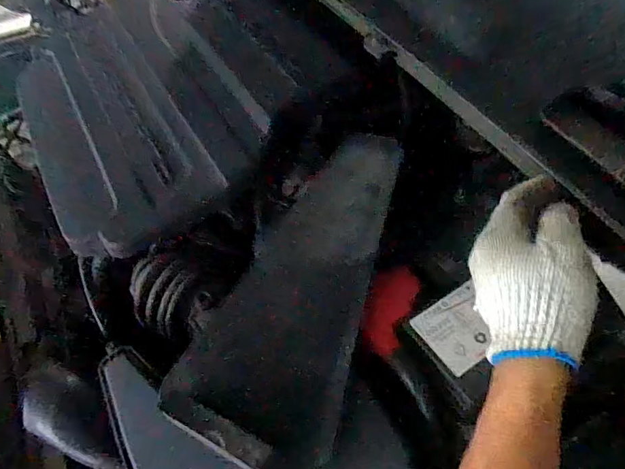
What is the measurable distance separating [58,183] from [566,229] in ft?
1.646

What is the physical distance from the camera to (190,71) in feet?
1.816

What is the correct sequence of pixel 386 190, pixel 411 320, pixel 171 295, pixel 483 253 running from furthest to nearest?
1. pixel 171 295
2. pixel 386 190
3. pixel 411 320
4. pixel 483 253

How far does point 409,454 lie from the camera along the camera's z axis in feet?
1.086

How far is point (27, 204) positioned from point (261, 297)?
488 mm

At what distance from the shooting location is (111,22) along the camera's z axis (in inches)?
26.08

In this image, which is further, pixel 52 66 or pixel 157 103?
pixel 52 66

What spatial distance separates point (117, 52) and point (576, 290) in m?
0.612

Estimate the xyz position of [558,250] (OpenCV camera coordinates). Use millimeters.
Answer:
(156, 10, 277)

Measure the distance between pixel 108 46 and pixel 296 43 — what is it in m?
0.276

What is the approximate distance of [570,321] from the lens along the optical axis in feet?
0.861

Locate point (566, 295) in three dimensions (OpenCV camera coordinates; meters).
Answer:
(0.155, 0.037, 0.266)

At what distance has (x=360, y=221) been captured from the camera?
42.2 cm

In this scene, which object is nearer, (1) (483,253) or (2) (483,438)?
(2) (483,438)

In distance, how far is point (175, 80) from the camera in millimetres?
553

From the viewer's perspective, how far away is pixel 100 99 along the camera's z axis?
0.574 m

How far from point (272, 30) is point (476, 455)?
506mm

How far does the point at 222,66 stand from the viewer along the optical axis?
548 millimetres

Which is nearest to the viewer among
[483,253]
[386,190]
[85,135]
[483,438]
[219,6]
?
[483,438]

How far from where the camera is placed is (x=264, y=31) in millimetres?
560

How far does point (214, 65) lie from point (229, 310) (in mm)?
320

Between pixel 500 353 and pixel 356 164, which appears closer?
pixel 500 353

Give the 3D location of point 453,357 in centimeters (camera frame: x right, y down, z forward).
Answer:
(11.6, 10.2, 35.8)
